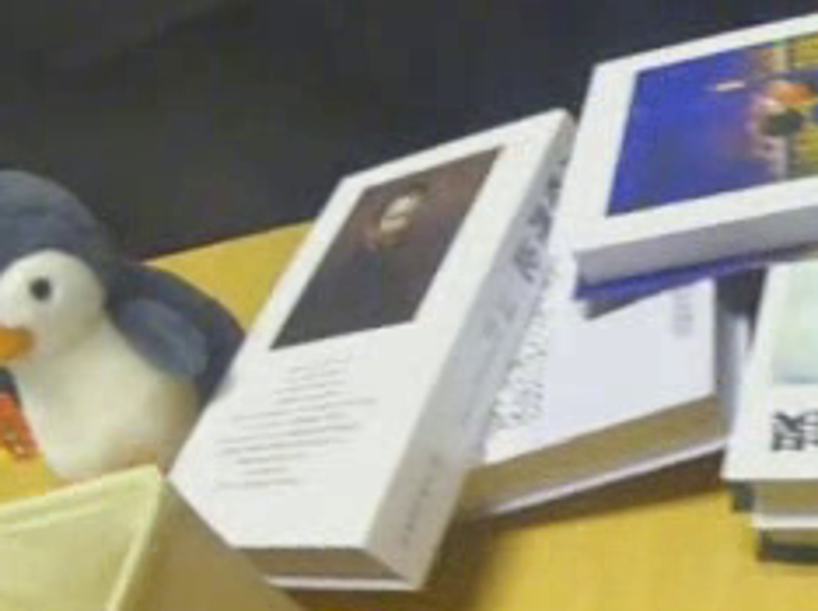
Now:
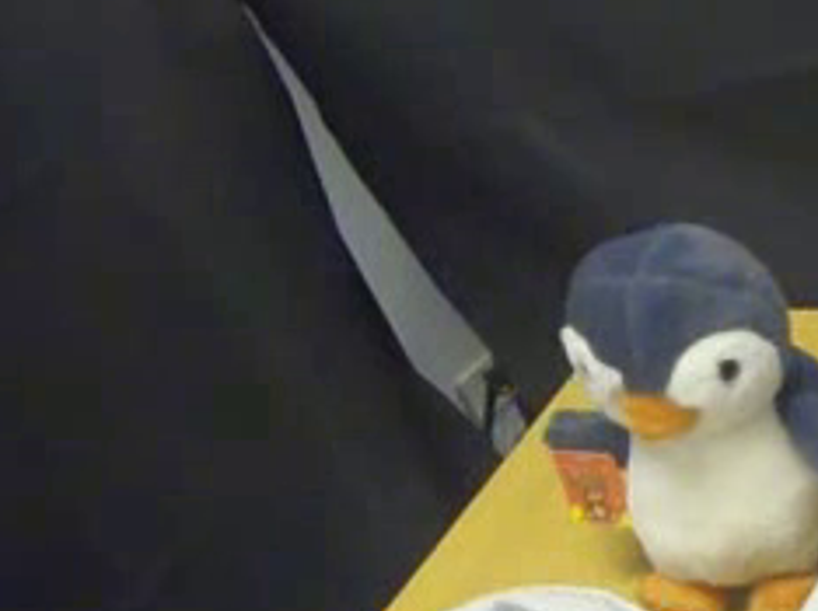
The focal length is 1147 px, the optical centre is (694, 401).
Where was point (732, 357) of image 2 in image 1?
[41, 276]
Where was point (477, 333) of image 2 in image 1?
out of view
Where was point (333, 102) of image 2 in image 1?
out of view
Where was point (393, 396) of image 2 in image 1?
out of view
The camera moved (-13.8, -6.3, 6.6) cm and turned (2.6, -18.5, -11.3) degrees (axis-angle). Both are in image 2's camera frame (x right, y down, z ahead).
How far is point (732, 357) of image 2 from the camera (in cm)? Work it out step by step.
Match in image 1: (41, 276)
Lens distortion: too large to triangulate
Estimated depth ~ 47.1 cm
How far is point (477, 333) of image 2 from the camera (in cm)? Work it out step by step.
Match in image 1: out of view, so can't triangulate
Estimated depth ~ 114.6 cm
